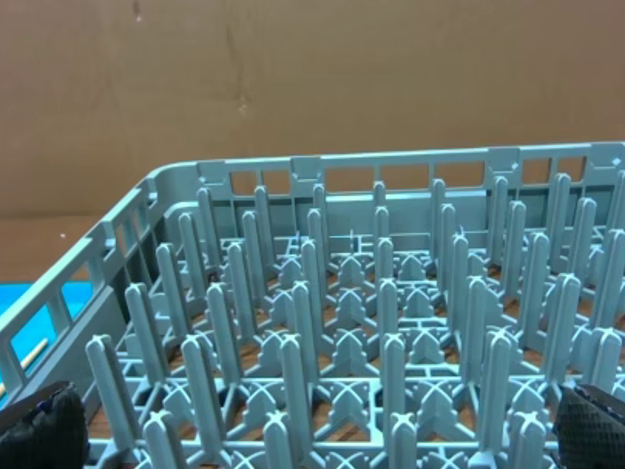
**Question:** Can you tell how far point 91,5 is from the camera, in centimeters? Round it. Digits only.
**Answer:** 55

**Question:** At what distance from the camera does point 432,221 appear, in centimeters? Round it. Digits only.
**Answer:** 48

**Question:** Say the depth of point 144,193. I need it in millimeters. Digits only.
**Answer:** 451

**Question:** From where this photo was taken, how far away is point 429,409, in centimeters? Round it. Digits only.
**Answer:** 30

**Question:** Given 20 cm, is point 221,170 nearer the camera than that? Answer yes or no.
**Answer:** no

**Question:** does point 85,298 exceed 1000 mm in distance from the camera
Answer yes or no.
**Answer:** no

